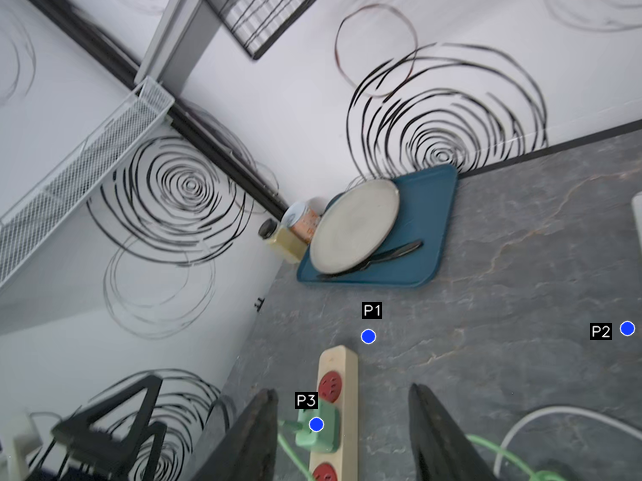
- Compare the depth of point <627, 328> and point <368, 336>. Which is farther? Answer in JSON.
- {"estimate": "point <368, 336>"}
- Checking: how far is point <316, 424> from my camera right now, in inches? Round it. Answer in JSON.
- {"estimate_in": 11}
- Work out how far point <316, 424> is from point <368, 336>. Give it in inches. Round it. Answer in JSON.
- {"estimate_in": 5}
